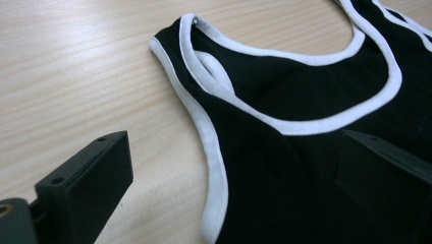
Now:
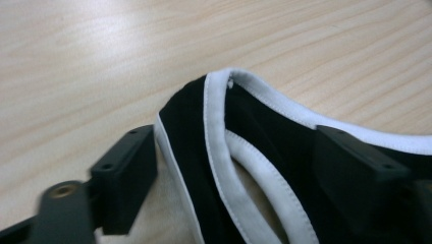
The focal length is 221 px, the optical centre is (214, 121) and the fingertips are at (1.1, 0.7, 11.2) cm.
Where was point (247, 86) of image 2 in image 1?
[207, 32]
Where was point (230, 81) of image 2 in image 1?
[194, 20]
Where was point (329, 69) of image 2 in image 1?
[257, 26]
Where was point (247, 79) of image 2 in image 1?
[206, 27]
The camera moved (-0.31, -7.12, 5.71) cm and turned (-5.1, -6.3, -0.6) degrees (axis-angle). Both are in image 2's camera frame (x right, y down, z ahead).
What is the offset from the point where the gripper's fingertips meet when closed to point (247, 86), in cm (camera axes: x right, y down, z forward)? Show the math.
Match in image 1: (207, 32)
Lens distortion: small
With the camera's turn undone = (207, 32) rotated by (5.1, 6.3, 0.6) degrees = (233, 8)
Disparity in y = 8 − 86 = -78 px
Pixels from centre = 8 − 121 = -113 px
Depth = (focal length × move down − pixels from centre × move ahead) ÷ disparity = (221 × (-7.12) − (-113) × 5.71) ÷ (-78) = (-1573.52 − (-645.23)) ÷ (-78) = -928.29 ÷ (-78) = 11.9 cm
Right of the camera = (x − centre x) × depth ÷ focal length = (247 − 214) × 11.9 ÷ 221 = 1.8 cm
Down from the camera = (y − centre y) × depth ÷ focal length = (86 − 121) × 11.9 ÷ 221 = -1.9 cm
Offset = (right, down, depth) − fingertips = (1.8, -1.9, 11.9) − (1.1, 0.7, 11.2) = (0.7, -2.6, 0.7) cm
If I closed now, would that point be between the fingertips? no
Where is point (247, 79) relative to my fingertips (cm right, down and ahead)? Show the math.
Match in image 1: (206, 27)
Lens distortion: small
With the camera's turn undone = (206, 27) rotated by (5.1, 6.3, 0.6) degrees = (232, 3)
Disparity in y = 3 − 79 = -76 px
Pixels from centre = 3 − 121 = -118 px
Depth = (focal length × move down − pixels from centre × move ahead) ÷ disparity = (221 × (-7.12) − (-118) × 5.71) ÷ (-76) = (-1573.52 − (-673.78)) ÷ (-76) = -899.74 ÷ (-76) = 11.8 cm
Right of the camera = (x − centre x) × depth ÷ focal length = (247 − 214) × 11.8 ÷ 221 = 1.8 cm
Down from the camera = (y − centre y) × depth ÷ focal length = (79 − 121) × 11.8 ÷ 221 = -2.2 cm
Offset = (right, down, depth) − fingertips = (1.8, -2.2, 11.8) − (1.1, 0.7, 11.2) = (0.7, -2.9, 0.6) cm
If I closed now, would that point be between the fingertips? no
